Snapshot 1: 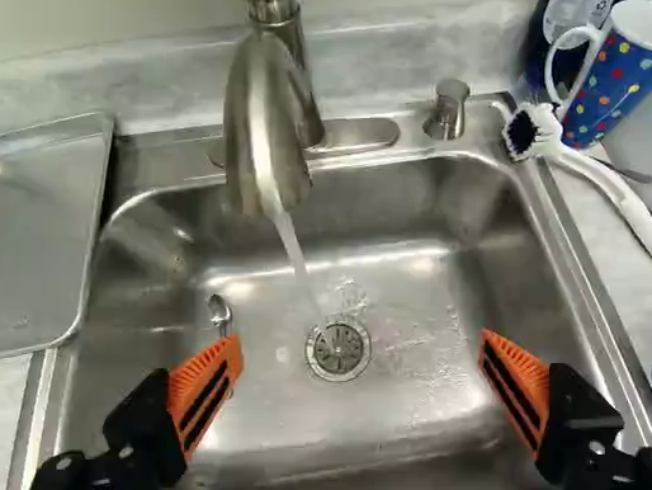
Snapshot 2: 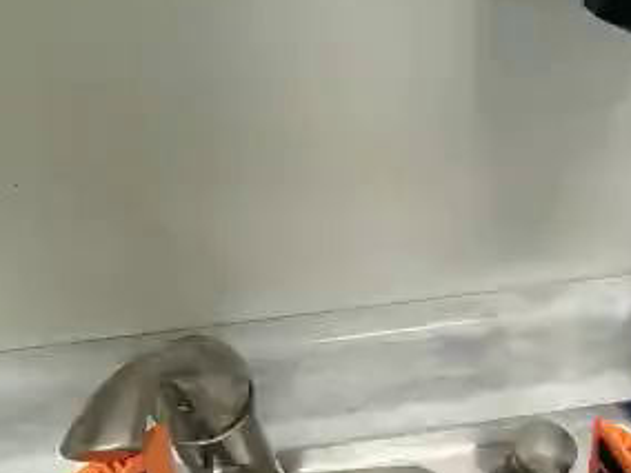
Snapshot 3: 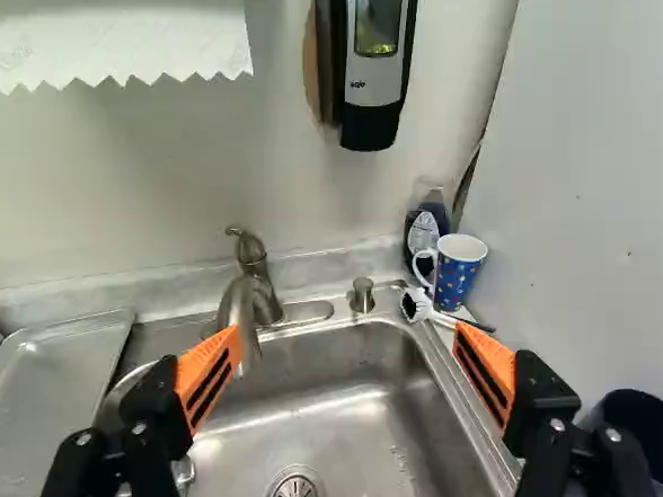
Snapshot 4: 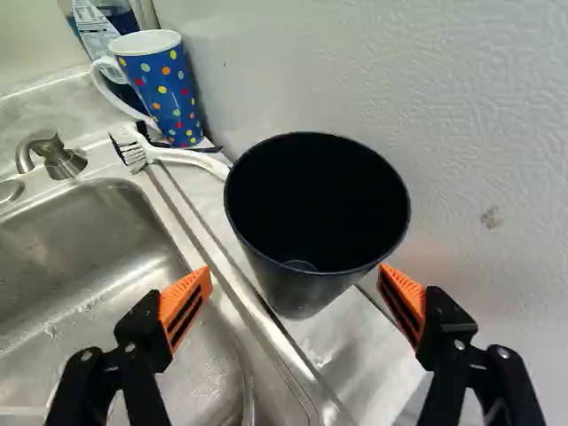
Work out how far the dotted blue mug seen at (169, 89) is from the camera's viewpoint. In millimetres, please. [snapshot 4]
Its depth is about 285 millimetres.
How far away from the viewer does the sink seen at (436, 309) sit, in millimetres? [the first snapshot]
Close to 513 millimetres.
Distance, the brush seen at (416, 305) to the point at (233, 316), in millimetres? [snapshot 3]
That's roughly 337 millimetres.
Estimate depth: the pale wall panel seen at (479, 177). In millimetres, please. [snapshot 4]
Estimated at 101 millimetres.
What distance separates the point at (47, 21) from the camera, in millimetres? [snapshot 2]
Depth: 249 millimetres.
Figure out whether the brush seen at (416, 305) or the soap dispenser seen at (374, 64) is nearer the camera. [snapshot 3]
The closer one is the soap dispenser.
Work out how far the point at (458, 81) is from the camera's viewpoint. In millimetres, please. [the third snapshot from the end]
274 millimetres, roughly.
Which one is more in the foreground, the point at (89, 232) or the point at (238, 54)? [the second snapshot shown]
The point at (238, 54), by the look of it.
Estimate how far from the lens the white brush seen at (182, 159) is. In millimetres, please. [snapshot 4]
Estimated at 325 millimetres.
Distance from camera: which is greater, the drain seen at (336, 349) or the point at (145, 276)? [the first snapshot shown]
Probably the drain seen at (336, 349).
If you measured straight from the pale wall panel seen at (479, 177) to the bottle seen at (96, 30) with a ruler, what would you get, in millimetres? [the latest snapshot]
Looks like 454 millimetres.
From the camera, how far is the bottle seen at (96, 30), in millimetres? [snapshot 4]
The depth is 268 millimetres.
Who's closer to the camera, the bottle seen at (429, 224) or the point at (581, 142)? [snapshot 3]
the point at (581, 142)
